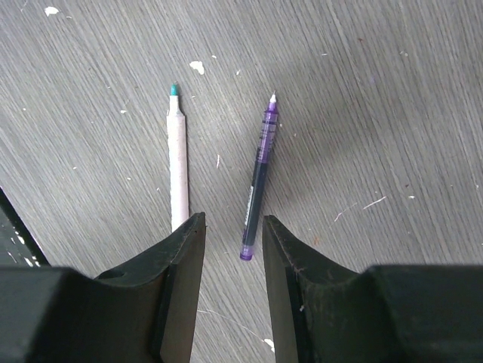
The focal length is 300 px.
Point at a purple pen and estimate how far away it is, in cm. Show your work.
Pixel: (269, 128)
Edges: (244, 259), (274, 95)
Size in the image = √((274 - 244)² + (259 - 95)²) = 167 px
True size ≈ 12.0 cm
Depth = focal length · true size / size in the image = 300 · 12.0 / 167 = 21.6 cm
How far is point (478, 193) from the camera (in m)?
0.198
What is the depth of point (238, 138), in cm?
20.7
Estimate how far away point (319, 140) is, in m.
0.201
